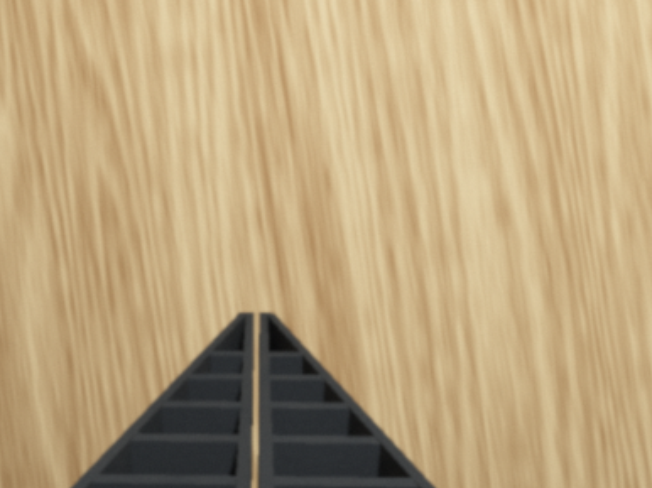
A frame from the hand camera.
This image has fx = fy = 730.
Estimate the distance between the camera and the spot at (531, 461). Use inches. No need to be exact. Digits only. 8
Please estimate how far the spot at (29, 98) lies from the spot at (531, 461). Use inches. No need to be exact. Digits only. 7
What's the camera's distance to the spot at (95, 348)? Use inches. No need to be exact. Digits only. 8
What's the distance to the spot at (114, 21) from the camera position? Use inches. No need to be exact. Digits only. 8
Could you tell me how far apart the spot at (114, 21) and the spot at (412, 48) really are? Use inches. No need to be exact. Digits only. 3
